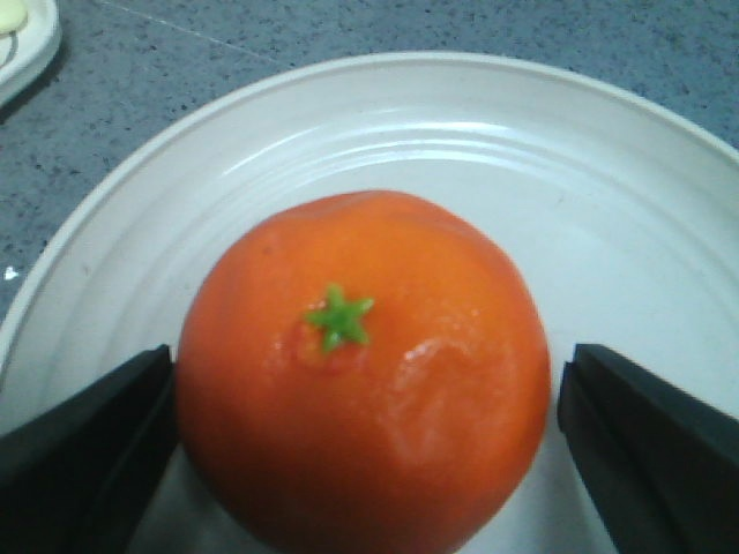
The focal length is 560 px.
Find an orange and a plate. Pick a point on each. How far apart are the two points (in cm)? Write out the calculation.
Orange: at (364, 369), depth ≈ 7.6 cm
Plate: at (601, 196), depth ≈ 16.6 cm
Offset across the image ≈ 7.5 cm
Depth offset = 16.6 − 7.6 = 9.0 cm
Distance = √(offset across the image² + depth offset²) = √(7.5² + 9.0²) = 11.7 cm
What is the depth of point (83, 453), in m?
0.070
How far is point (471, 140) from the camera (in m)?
0.172
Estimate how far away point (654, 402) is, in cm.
7.5
